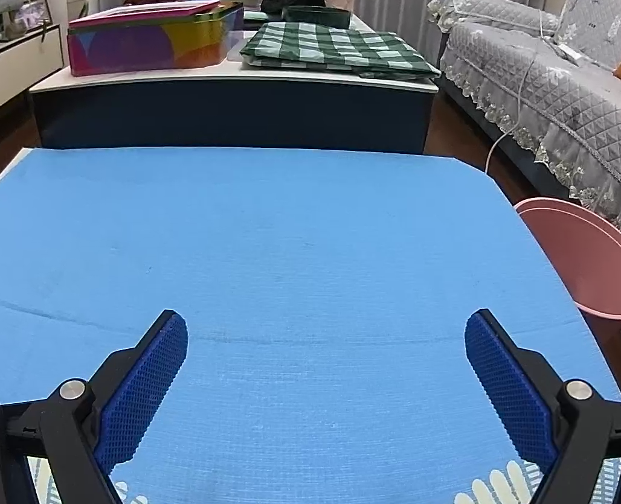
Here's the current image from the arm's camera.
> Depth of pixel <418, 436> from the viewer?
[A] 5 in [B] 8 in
B
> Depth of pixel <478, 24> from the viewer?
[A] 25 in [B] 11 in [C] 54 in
C
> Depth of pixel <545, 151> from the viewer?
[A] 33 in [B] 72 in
A
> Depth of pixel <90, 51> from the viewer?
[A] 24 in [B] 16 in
B
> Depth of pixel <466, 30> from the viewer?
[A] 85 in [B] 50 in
B
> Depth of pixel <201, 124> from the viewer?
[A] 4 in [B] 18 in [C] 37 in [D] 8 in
B
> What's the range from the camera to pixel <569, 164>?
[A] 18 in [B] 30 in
B
